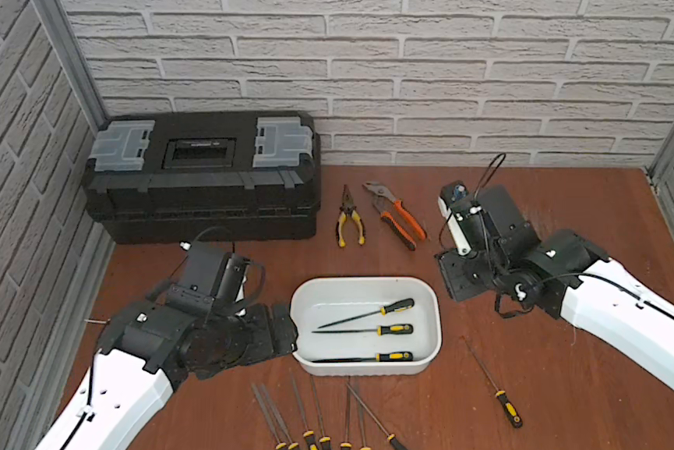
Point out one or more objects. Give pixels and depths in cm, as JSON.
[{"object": "orange handled pliers", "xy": [393, 212], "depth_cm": 114.5}, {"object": "black plastic toolbox", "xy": [254, 174], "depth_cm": 97.9}, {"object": "yellow handled pliers", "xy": [347, 209], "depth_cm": 114.4}]
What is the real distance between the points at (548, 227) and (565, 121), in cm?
23.1
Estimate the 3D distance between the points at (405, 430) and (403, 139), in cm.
60.8
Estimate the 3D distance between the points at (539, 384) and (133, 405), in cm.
67.4
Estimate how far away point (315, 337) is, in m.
0.969
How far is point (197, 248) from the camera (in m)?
0.593
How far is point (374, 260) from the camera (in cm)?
107.7
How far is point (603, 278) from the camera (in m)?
0.524
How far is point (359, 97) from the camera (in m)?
1.135
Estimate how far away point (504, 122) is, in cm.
118.5
